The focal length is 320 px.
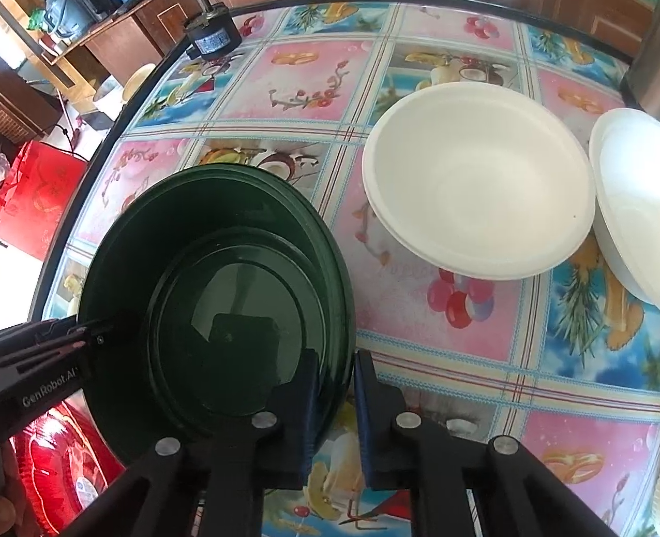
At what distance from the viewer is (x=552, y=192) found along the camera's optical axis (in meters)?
0.152

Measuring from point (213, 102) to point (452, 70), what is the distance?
0.233 metres

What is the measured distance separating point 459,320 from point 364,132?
0.150 meters

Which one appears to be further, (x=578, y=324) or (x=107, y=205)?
(x=107, y=205)

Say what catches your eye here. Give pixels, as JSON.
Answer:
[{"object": "red plate", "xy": [60, 468]}]

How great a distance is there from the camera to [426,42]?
0.248 m

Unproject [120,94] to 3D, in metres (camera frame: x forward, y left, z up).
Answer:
(1.225, 1.102, 0.920)

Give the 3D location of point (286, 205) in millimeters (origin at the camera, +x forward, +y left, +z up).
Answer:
(144, 20, 29)

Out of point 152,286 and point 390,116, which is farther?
point 152,286

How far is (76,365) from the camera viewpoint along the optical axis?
13.3 cm

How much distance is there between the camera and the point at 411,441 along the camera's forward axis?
69 mm

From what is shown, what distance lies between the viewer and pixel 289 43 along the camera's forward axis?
0.290 metres

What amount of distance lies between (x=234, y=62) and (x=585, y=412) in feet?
1.478

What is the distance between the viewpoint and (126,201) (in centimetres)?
26.2

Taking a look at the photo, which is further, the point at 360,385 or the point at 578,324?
the point at 578,324

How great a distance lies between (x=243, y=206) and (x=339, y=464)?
0.518 ft

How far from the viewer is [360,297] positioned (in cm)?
18.4

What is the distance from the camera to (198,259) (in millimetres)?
206
